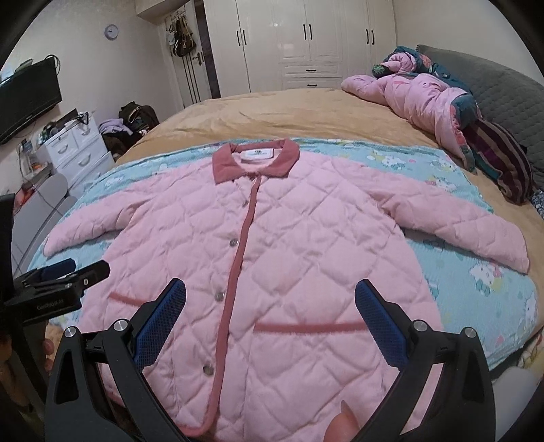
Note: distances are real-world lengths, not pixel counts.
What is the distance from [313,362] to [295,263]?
0.138 meters

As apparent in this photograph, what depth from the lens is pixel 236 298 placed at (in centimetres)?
25.2

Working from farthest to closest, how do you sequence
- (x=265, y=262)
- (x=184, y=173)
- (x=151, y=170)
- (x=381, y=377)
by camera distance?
1. (x=151, y=170)
2. (x=184, y=173)
3. (x=265, y=262)
4. (x=381, y=377)

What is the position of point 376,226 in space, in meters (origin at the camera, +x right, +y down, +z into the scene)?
(0.169, 0.006, 0.303)

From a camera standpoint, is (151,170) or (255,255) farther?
(151,170)

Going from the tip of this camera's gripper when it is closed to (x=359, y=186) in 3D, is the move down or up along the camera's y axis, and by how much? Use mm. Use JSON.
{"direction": "up", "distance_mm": 109}

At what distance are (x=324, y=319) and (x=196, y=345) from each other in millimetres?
154

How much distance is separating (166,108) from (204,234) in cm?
331.4

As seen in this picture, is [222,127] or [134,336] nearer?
[134,336]

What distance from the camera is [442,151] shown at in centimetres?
54.5

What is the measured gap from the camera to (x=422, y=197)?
12.66 inches

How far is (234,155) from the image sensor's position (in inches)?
22.20

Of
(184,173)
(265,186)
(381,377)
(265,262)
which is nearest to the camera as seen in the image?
(381,377)

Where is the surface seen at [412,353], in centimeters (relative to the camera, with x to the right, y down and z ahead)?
(4.9, 4.5, 4.9)

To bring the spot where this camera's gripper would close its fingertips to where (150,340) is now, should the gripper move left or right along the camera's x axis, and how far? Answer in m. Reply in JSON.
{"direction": "left", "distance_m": 0.050}

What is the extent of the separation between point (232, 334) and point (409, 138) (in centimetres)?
87.7

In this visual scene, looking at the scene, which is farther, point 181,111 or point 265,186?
point 181,111

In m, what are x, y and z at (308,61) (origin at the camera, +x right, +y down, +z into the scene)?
(0.467, -1.990, 1.963)

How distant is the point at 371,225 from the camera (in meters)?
0.307

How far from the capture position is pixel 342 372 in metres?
0.166

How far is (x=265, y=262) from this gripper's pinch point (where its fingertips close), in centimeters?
16.3

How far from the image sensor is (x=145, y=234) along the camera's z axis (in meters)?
0.363

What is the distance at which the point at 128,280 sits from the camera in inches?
10.89

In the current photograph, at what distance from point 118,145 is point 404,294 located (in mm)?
2007

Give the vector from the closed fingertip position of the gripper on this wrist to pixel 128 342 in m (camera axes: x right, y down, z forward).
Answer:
(-0.055, 0.009, -0.074)

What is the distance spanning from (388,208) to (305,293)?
221 millimetres

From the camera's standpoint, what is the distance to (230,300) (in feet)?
0.822
